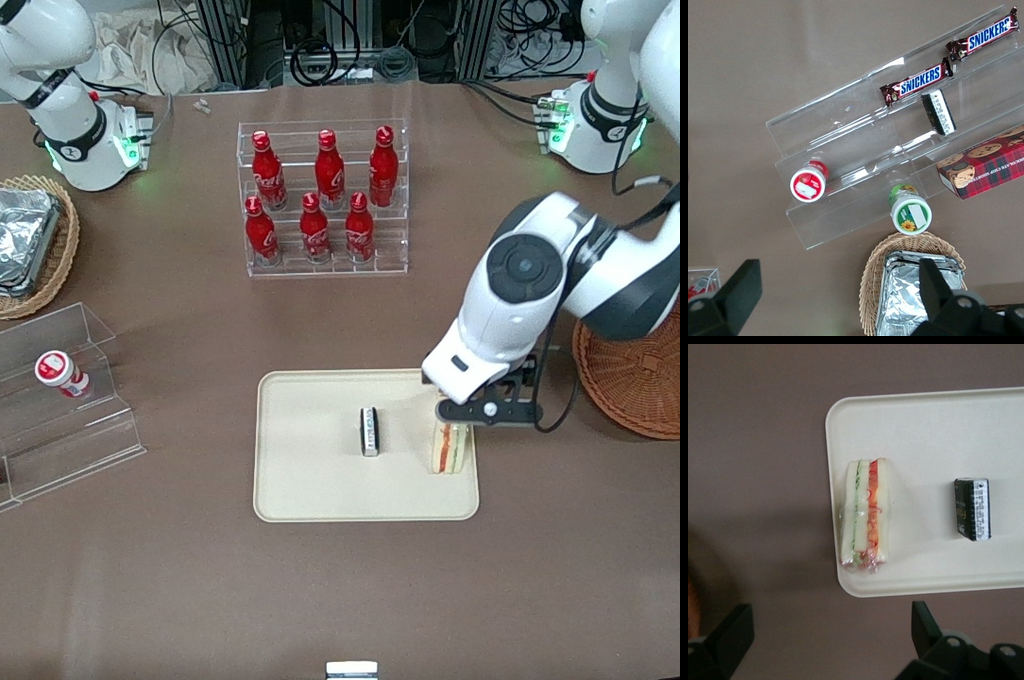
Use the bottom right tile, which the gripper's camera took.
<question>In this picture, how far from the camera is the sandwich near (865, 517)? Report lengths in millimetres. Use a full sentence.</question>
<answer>The sandwich near (865, 517) lies at roughly 298 millimetres from the camera.</answer>
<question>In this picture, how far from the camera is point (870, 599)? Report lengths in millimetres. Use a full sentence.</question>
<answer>Point (870, 599) lies at roughly 392 millimetres from the camera.</answer>
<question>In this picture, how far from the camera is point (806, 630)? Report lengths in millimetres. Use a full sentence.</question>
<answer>Point (806, 630) lies at roughly 403 millimetres from the camera.</answer>
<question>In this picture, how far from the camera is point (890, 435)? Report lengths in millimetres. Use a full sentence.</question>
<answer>Point (890, 435) lies at roughly 356 millimetres from the camera.</answer>
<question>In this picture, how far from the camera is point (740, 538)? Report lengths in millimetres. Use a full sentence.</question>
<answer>Point (740, 538) lies at roughly 387 millimetres from the camera.</answer>
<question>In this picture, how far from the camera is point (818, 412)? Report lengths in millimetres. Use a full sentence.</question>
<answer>Point (818, 412) lies at roughly 358 millimetres from the camera.</answer>
